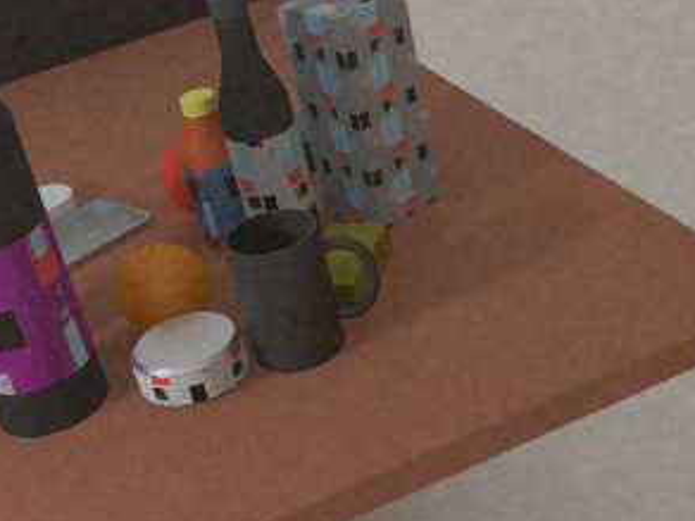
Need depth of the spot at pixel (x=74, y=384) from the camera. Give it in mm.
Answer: ~1040 millimeters
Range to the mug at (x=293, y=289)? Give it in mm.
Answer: ~1017 millimeters
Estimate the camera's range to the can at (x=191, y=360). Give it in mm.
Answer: ~1028 millimeters
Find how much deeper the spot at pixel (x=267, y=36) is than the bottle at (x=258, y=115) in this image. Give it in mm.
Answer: ~579 millimeters
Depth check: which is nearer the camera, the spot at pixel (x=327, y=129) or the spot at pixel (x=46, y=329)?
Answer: the spot at pixel (x=46, y=329)
